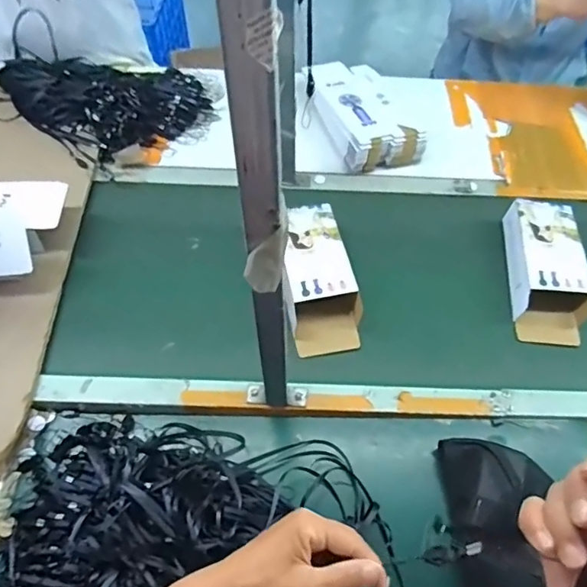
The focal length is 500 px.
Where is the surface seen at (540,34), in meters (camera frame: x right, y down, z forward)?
(0.601, -0.624, 1.233)

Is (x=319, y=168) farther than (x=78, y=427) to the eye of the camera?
Yes

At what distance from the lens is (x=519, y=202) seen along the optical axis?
33.21 inches

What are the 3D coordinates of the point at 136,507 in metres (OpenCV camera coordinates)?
(-0.183, 0.250, 0.571)

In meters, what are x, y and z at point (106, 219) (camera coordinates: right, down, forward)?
(-0.325, -0.127, 0.902)

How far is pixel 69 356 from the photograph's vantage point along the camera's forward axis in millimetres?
740

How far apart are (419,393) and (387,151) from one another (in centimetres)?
47.0

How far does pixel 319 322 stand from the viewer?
73.7cm

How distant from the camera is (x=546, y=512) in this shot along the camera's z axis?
0.254 meters

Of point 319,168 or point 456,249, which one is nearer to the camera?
point 456,249

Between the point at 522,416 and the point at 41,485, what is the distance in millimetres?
642

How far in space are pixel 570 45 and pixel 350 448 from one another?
1.162 meters

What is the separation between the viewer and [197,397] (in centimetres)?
69.3

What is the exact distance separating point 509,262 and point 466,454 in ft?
1.173

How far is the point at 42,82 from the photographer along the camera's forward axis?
1.071 m

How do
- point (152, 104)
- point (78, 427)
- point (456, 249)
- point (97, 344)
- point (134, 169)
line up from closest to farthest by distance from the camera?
point (78, 427)
point (97, 344)
point (456, 249)
point (134, 169)
point (152, 104)

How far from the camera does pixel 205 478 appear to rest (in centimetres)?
60.3

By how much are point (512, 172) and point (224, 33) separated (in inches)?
32.28

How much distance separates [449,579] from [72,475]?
0.480m

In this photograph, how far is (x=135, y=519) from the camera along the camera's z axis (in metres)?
0.566

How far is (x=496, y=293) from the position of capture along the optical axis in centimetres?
80.5

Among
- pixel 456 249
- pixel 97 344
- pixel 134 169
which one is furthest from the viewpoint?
pixel 134 169

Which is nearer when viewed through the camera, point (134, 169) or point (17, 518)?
point (17, 518)
